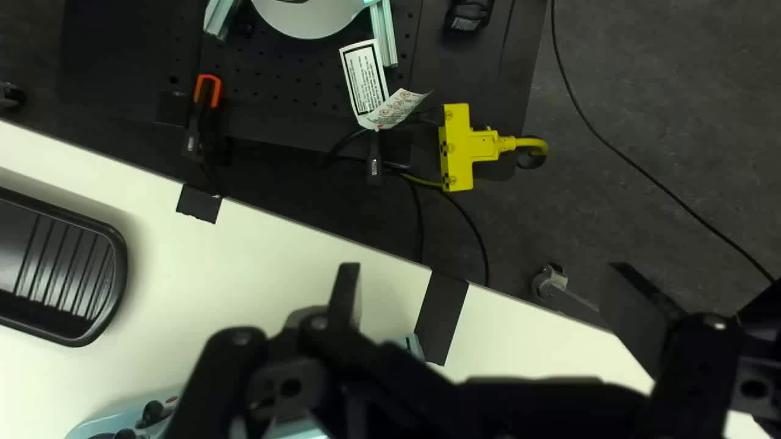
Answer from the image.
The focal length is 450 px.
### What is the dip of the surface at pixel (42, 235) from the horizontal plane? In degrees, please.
approx. 2 degrees

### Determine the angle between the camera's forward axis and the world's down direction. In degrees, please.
approx. 3 degrees

